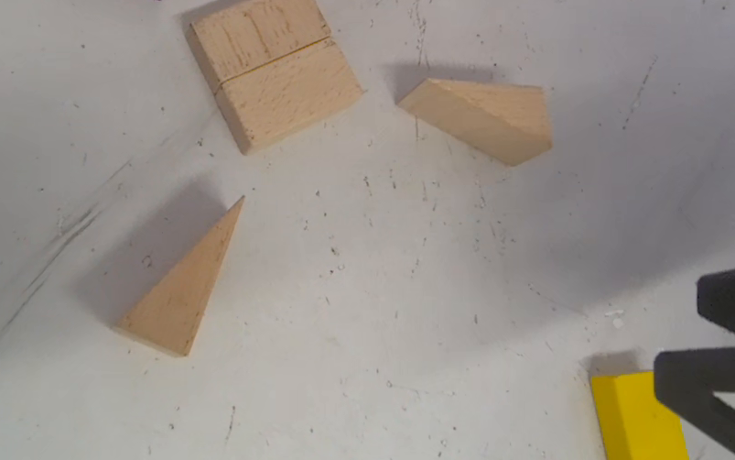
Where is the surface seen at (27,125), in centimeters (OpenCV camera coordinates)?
(-13.3, -3.8, 21.7)

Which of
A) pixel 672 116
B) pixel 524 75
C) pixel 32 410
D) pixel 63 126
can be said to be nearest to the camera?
pixel 32 410

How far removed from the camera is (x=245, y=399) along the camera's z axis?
0.238 meters

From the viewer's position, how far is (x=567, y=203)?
32.6 centimetres

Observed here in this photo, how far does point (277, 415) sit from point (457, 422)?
78 millimetres

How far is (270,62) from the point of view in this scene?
0.837ft

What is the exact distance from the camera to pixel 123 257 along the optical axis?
0.741 feet

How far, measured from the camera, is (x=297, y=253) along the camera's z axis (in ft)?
0.848

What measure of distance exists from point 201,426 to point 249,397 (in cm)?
2.1

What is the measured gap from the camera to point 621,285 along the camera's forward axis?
1.083 feet

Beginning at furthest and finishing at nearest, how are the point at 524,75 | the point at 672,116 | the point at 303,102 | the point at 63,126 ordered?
the point at 672,116, the point at 524,75, the point at 303,102, the point at 63,126

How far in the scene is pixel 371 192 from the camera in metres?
0.280

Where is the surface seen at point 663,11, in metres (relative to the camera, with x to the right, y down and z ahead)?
(0.161, -0.118, 0.384)

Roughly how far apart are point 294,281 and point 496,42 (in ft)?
0.529

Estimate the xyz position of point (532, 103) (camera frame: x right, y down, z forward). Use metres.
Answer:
(0.069, -0.054, 0.293)

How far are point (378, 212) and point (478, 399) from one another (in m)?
0.084

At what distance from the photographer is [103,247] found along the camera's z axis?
22.3 cm

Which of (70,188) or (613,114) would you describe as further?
(613,114)

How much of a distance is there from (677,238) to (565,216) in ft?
0.216

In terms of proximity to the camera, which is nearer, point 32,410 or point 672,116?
point 32,410

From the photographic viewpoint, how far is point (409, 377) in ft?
0.890

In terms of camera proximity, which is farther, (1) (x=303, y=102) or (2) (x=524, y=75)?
(2) (x=524, y=75)

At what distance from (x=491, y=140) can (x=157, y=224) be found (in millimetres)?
157
